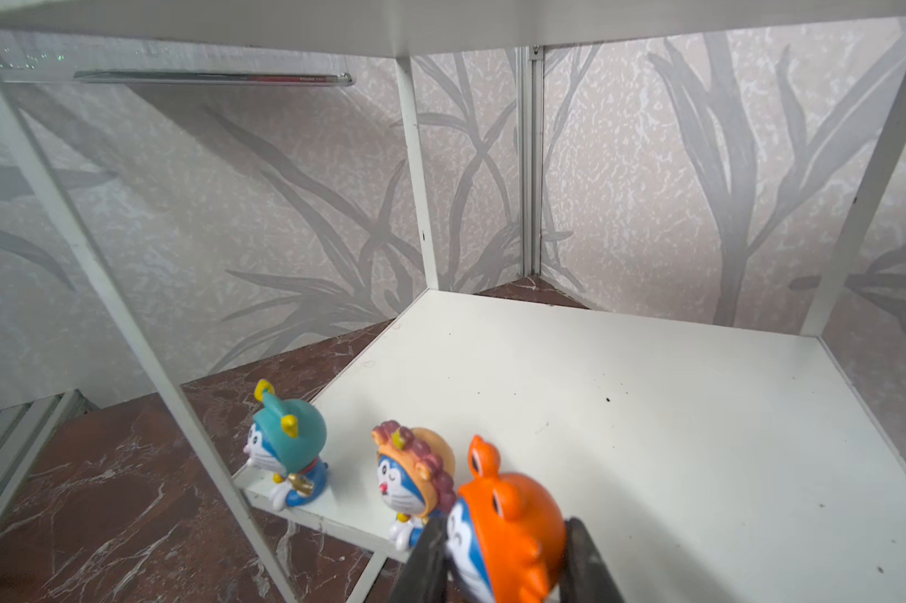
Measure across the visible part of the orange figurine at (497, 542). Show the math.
Real size ≈ 2.5 cm
Edge pixels: (446, 542), (565, 542)
Size in pixels = 565 − 446 = 119 px
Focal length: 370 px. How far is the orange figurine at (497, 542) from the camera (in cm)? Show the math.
Distance from the camera = focal length × real size / size in pixels = 370 × 2.5 / 119 = 7.8 cm
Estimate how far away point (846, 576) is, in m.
0.130
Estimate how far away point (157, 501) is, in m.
0.359
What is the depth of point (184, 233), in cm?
50.2
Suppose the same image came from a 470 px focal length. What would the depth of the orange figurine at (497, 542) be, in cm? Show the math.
Distance from the camera = focal length × real size / size in pixels = 470 × 2.5 / 119 = 9.9 cm
